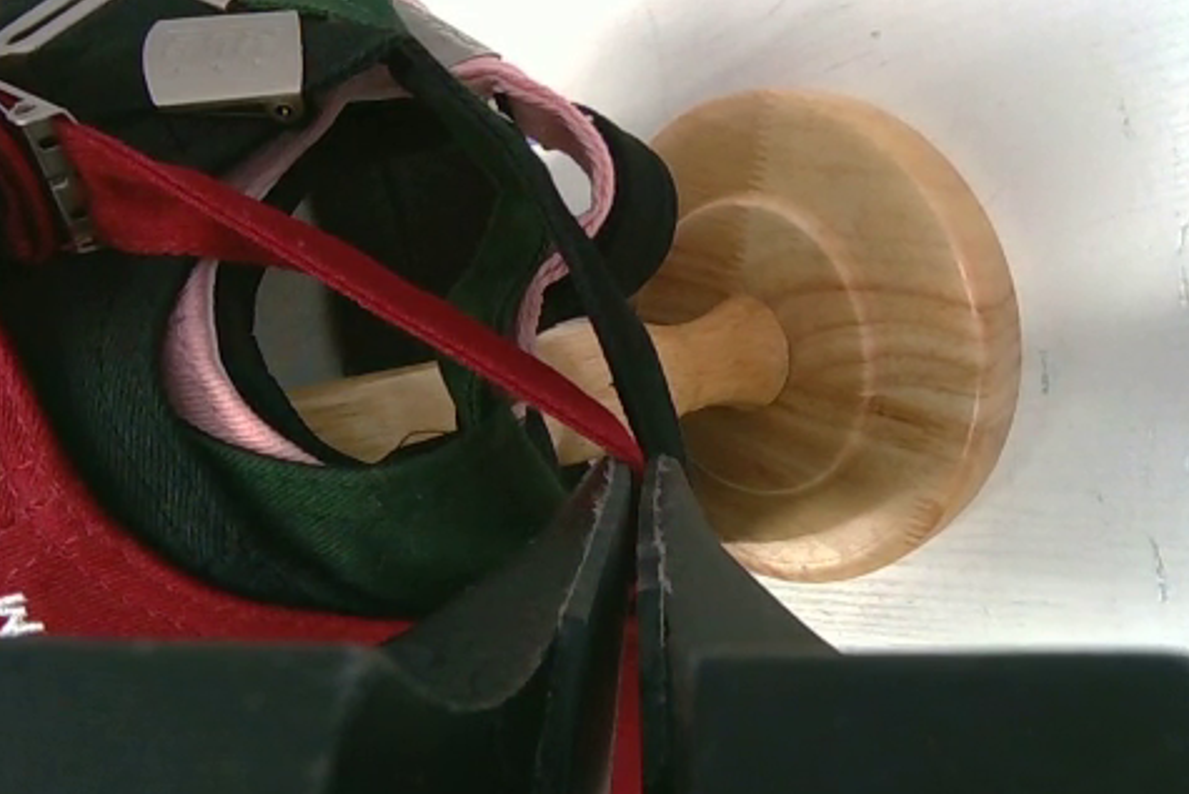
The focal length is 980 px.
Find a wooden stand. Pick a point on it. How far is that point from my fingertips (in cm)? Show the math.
Where the fingertips would meet: at (637, 480), depth ≈ 14.9 cm
Wooden stand: at (832, 306), depth ≈ 28.2 cm
Forward = object depth - fingertip depth = 28.2 - 14.9 = 13.3 cm
Right of the fingertips ≈ 5.0 cm
Down from the fingertips ≈ -3.5 cm
Total distance = √(forward² + right² + down²) = √(13.3² + 5.0² + (-3.5)²) = 14.6 cm
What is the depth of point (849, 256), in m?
0.277
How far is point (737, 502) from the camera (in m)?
0.317
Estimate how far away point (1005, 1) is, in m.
0.256
